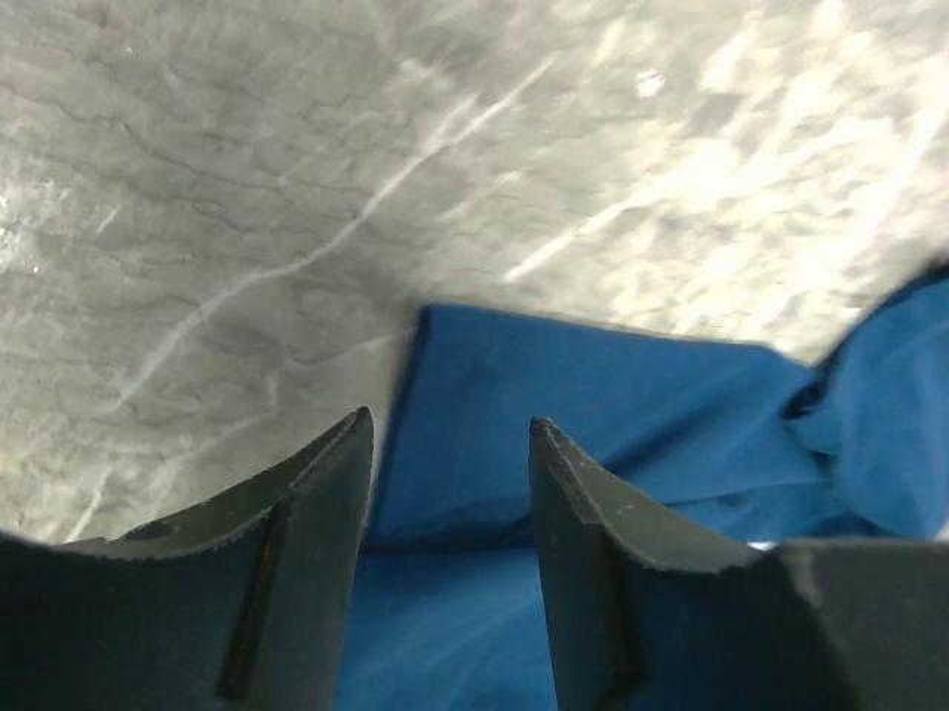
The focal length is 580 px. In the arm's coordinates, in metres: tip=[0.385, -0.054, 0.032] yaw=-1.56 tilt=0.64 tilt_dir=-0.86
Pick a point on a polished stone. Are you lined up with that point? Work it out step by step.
Polished stone: at (245, 184)
Spot straight below the gripper: (414, 389)
Error right in the image ~ -0.036 m
Error up in the image ~ 0.060 m
Image right, in the arm's axes = (cos(yaw), sin(yaw)) = (cos(-1.56), sin(-1.56)) = (0.011, -1.000)
Image up, in the arm's axes = (-sin(yaw), cos(yaw)) = (1.000, 0.011)
Move = error right * image right + error up * image up = -0.036 * (0.011, -1.000) + 0.060 * (1.000, 0.011) = (0.060, 0.037) m
Target = tip + move = (0.385, -0.054) + (0.060, 0.037) = (0.445, -0.017) m
Distance to move = sqrt(0.060**2 + 0.037**2) = 0.070 m
Lined up (within 0.02 m)? 0.070 >= 0.02, so no
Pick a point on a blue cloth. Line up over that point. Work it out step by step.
Blue cloth: at (762, 445)
Spot straight below the gripper: (414, 389)
Error right in the image ~ 0.167 m
Error up in the image ~ -0.073 m
Image right, in the arm's axes = (cos(yaw), sin(yaw)) = (cos(-1.56), sin(-1.56)) = (0.011, -1.000)
Image up, in the arm's axes = (-sin(yaw), cos(yaw)) = (1.000, 0.011)
Move = error right * image right + error up * image up = 0.167 * (0.011, -1.000) + (-0.073) * (1.000, 0.011) = (-0.071, -0.168) m
Target = tip + move = (0.385, -0.054) + (-0.071, -0.168) = (0.314, -0.222) m
Distance to move = sqrt((-0.071)**2 + (-0.168)**2) = 0.182 m
Lined up before the move (within 0.02 m)? 0.182 >= 0.02, so no
